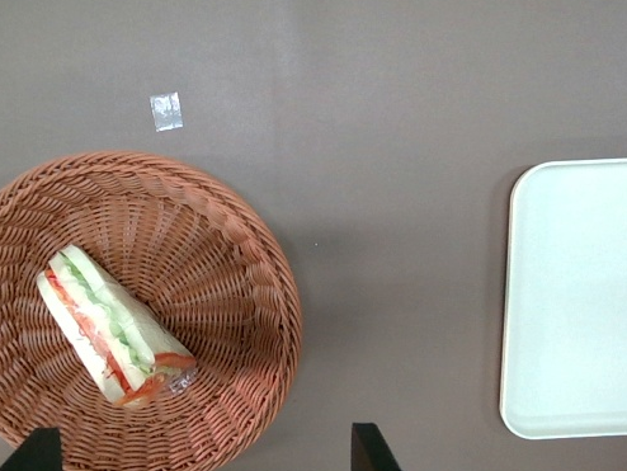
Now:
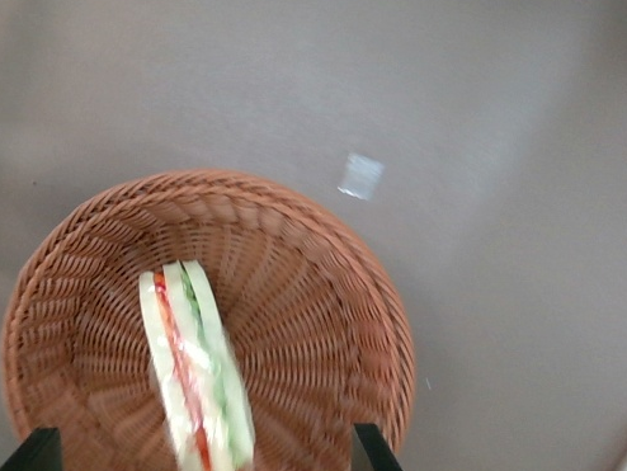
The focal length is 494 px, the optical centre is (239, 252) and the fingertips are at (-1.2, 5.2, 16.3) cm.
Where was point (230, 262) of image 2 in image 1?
[101, 231]
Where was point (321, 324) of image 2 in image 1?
[198, 242]
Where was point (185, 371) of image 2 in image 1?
[87, 326]
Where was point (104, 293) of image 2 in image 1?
[26, 308]
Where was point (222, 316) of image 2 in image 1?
[114, 275]
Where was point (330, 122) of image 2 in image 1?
[119, 83]
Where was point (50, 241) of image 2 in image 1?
out of view
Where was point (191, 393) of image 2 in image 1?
[94, 340]
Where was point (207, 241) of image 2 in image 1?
[77, 225]
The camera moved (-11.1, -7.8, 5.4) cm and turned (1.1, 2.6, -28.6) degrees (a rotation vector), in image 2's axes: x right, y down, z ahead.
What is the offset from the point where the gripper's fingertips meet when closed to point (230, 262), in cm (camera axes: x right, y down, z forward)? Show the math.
Match in image 1: (101, 231)
Lens distortion: small
With the camera's turn undone = (101, 231) rotated by (-1.1, -2.6, 28.6) degrees = (103, 170)
Parallax in x = 103 - 230 = -127 px
Pixels from centre = 103 - 239 = -136 px
Depth = (focal length * move right - pixels from centre * move ahead) / parallax = (494 * (-11.1) - (-136) * 5.4) / (-127) = (-5483.4 - (-734.4)) / (-127) = -4749 / (-127) = 37.4 cm
Right of the camera = (x - centre x) * depth / focal length = (230 - 239) * 37.4 / 494 = -0.7 cm
Down from the camera = (y - centre y) * depth / focal length = (262 - 252) * 37.4 / 494 = 0.8 cm
From the fingertips = (right, down, depth) - fingertips = (-0.7, 0.8, 37.4) - (-1.2, 5.2, 16.3) = (0.5, -4.4, 21.1) cm
Is that point where the fingertips would close? no
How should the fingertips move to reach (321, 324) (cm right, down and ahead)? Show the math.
Match in image 1: (198, 242)
Lens distortion: small
With the camera's turn undone = (198, 242) rotated by (-1.1, -2.6, 28.6) degrees = (184, 227)
Parallax in x = 184 - 321 = -137 px
Pixels from centre = 184 - 239 = -55 px
Depth = (focal length * move right - pixels from centre * move ahead) / parallax = (494 * (-11.1) - (-55) * 5.4) / (-137) = (-5483.4 - (-297)) / (-137) = -5186.4 / (-137) = 37.9 cm
Right of the camera = (x - centre x) * depth / focal length = (321 - 239) * 37.9 / 494 = 6.3 cm
Down from the camera = (y - centre y) * depth / focal length = (324 - 252) * 37.9 / 494 = 5.5 cm
From the fingertips = (right, down, depth) - fingertips = (6.3, 5.5, 37.9) - (-1.2, 5.2, 16.3) = (7.5, 0.3, 21.6) cm
Is that point where the fingertips would close? no
